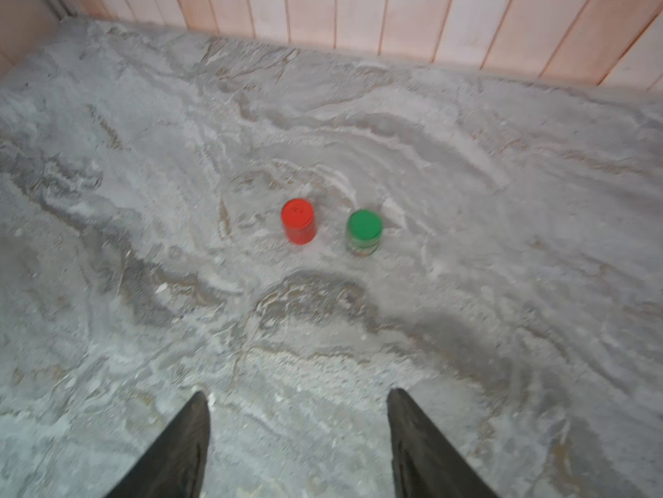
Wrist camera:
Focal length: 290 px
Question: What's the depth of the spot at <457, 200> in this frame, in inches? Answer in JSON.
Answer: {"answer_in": 12.5}

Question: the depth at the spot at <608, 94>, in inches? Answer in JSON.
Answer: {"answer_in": 14.6}

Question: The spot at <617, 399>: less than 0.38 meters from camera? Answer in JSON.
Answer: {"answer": true}

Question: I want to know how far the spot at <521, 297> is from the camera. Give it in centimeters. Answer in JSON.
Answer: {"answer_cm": 27.7}

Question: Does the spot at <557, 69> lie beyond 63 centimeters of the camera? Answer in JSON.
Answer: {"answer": false}

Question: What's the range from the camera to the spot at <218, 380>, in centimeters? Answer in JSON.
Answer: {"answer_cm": 25.2}

